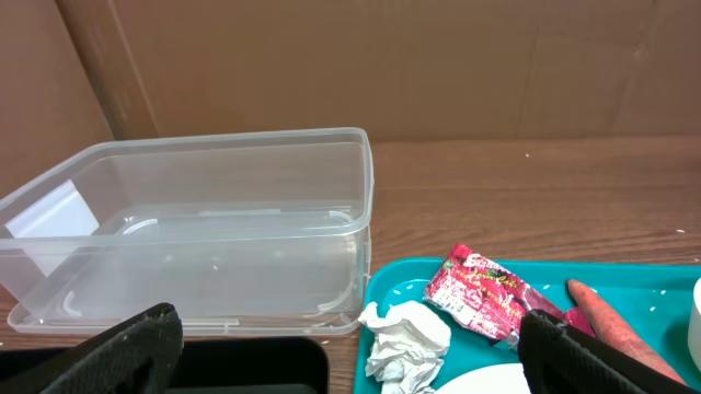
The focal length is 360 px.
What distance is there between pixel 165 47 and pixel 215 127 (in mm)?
151

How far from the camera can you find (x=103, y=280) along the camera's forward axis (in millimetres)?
284

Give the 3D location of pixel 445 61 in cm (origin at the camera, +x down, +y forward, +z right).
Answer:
(-21.0, 54.5, 14.4)

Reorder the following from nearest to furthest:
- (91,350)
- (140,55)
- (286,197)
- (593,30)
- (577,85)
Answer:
1. (91,350)
2. (286,197)
3. (593,30)
4. (577,85)
5. (140,55)

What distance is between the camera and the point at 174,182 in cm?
42.4

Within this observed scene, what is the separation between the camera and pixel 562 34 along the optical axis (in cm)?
50.8

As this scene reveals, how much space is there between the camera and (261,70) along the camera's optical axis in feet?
1.94

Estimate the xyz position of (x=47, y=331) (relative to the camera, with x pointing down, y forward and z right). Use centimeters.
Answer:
(11.5, 30.6, -26.4)

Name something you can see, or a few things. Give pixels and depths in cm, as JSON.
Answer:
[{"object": "crinkled red snack wrapper", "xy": [482, 301], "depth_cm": 28.4}]

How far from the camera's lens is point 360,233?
9.54 inches

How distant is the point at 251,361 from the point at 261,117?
476 millimetres

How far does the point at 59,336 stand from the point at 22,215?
4.40 inches

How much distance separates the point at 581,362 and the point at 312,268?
0.20 meters

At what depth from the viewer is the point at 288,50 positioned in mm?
568

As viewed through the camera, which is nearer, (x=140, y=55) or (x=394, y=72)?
(x=394, y=72)

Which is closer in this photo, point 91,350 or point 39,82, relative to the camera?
point 91,350

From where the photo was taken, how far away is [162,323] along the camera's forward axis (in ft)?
0.28

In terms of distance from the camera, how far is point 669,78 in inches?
20.68
